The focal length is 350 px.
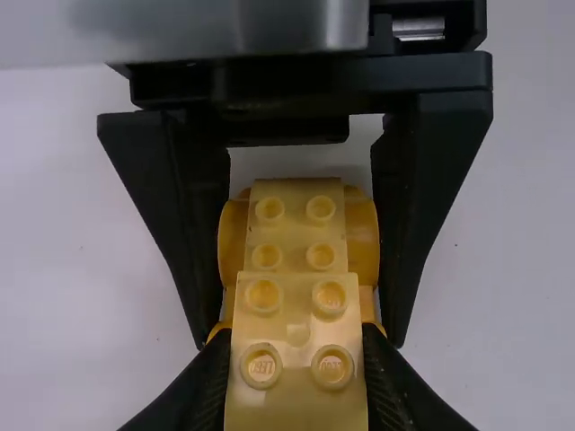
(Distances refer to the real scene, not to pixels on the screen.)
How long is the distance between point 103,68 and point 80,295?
145mm

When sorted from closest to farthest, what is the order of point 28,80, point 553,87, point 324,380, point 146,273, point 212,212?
point 324,380 < point 212,212 < point 146,273 < point 553,87 < point 28,80

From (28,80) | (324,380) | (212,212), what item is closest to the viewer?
(324,380)

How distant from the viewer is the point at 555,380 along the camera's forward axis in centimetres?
12.2

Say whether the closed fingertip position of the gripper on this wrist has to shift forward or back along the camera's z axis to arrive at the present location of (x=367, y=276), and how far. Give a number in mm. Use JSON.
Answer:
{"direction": "forward", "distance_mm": 20}

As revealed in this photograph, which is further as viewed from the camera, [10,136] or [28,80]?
[28,80]

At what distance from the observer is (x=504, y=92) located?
7.40 inches

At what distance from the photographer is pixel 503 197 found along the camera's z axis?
158 mm

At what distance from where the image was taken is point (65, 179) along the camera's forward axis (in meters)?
0.17

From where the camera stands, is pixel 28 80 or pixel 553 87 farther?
pixel 28 80

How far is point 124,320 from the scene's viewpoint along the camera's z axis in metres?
0.14

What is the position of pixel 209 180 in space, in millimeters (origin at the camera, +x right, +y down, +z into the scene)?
(-28, -12, 115)

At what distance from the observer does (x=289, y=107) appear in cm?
9.3

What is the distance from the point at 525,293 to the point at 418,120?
97mm

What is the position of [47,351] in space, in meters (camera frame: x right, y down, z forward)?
(-0.097, 0.052, 0.136)

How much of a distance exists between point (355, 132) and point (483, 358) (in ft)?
0.38

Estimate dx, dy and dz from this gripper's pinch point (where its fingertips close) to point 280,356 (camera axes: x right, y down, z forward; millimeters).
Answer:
(-4, 0, -9)

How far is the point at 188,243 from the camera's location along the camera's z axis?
103mm

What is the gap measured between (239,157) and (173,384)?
0.13m

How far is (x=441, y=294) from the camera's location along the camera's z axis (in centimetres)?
13.8

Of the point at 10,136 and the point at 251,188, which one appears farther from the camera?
the point at 10,136

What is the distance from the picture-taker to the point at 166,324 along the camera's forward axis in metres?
0.14

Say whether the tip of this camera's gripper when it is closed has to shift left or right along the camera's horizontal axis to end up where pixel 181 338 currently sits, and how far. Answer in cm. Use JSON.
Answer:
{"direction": "left", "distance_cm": 4.4}

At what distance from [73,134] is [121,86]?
4.0cm

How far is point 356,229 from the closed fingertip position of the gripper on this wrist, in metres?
0.04

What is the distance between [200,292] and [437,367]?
8.8cm

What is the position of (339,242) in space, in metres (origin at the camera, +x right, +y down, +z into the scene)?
(0.013, 0.007, 0.106)
